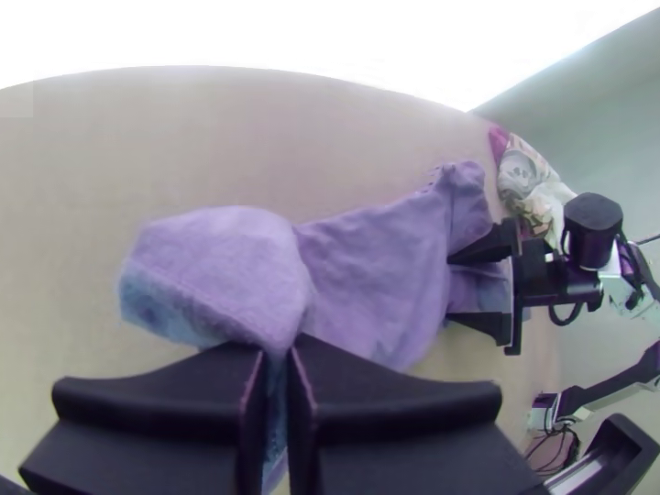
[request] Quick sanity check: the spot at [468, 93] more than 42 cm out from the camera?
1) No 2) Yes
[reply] 2
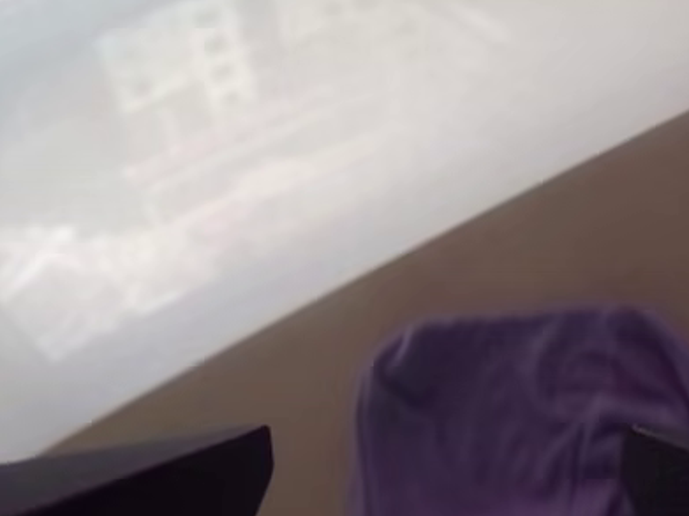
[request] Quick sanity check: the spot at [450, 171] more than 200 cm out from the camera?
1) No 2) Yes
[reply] 1
